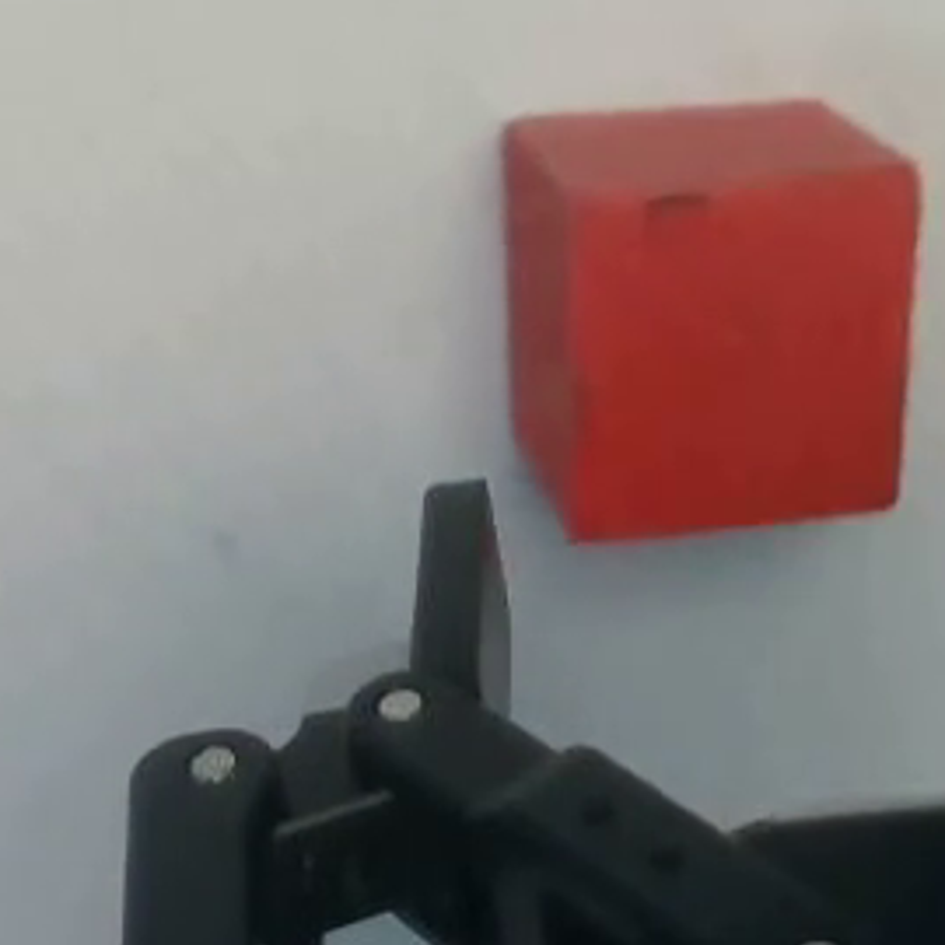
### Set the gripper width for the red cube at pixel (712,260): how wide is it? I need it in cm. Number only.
6.0

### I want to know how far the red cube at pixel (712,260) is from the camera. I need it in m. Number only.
0.288

